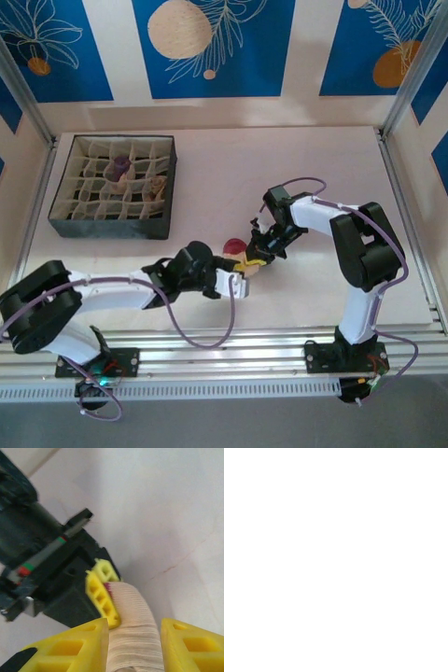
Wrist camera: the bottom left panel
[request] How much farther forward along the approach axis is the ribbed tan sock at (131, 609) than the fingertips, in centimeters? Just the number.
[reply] 5.6
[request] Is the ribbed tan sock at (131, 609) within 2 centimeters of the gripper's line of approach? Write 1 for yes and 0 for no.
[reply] 0
